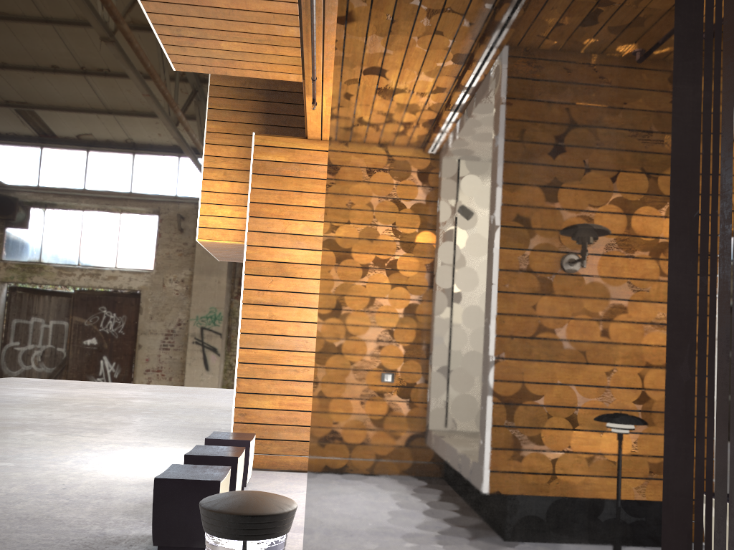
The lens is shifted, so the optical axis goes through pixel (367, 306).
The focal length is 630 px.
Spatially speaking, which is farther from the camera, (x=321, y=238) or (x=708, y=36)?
(x=321, y=238)

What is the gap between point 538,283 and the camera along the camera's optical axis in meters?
1.37

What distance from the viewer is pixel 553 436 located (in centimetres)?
135

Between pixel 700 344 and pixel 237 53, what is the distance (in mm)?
3744

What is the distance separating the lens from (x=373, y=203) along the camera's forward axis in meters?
1.36

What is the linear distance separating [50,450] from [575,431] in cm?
600

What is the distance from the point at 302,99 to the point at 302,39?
10.3 ft

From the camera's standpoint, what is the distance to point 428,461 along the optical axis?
1.33 m

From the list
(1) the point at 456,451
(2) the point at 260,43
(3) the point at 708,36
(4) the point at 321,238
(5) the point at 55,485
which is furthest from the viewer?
(4) the point at 321,238

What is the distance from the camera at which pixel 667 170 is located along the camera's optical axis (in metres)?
1.41

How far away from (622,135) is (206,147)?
6.23 metres

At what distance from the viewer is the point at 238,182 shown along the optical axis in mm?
7037

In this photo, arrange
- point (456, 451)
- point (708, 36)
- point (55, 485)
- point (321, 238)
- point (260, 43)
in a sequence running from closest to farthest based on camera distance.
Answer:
1. point (456, 451)
2. point (708, 36)
3. point (260, 43)
4. point (55, 485)
5. point (321, 238)

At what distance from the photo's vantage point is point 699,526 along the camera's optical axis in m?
1.36

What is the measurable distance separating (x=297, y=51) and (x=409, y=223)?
3248 mm

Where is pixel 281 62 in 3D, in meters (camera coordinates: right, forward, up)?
(-0.59, 4.37, 1.68)

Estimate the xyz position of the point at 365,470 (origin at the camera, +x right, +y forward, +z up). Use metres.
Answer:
(0.00, 1.32, -0.34)

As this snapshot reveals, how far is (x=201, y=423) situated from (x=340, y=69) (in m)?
8.06

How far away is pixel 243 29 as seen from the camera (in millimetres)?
3931

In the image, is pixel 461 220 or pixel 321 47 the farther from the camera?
pixel 321 47

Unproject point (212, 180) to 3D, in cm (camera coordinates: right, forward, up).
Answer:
(-170, 700, 139)

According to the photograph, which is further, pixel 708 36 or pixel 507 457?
pixel 708 36

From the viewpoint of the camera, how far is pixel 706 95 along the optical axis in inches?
56.4
